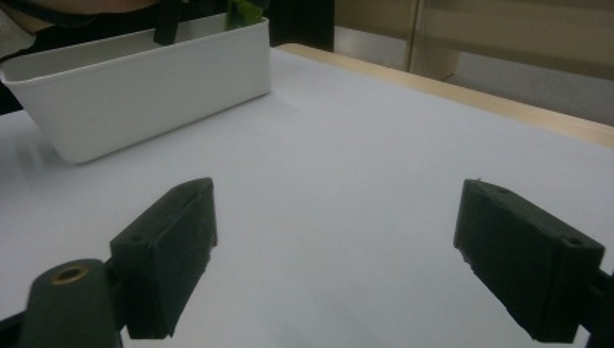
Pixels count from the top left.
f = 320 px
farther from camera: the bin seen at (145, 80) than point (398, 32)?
No.

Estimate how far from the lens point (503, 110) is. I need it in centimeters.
About 41.3 cm.

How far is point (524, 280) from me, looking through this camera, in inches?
About 2.9 in.

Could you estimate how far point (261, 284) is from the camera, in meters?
About 0.211 m.

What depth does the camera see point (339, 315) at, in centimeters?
About 19.1 cm.

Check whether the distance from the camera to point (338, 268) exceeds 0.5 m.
No.

